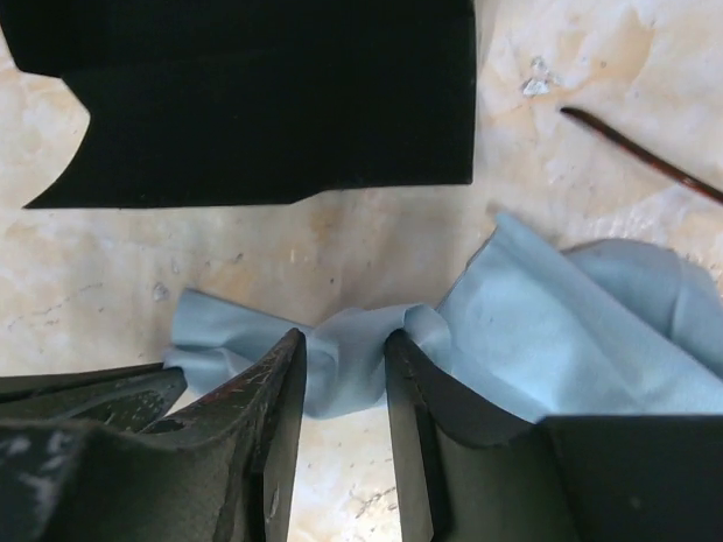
| deeper object, the spot at pixel (640, 181) vs the spot at pixel (62, 438) | spot at pixel (640, 181) |
| the spot at pixel (394, 57) z-depth (inches) | 5.9 |
| closer one (the spot at pixel (321, 490), the spot at pixel (447, 191)) | spot at pixel (447, 191) |
| the spot at pixel (153, 54) distance from lens (inches) | 6.8 |
| the spot at pixel (212, 332) depth estimate (inches) | 7.7 |
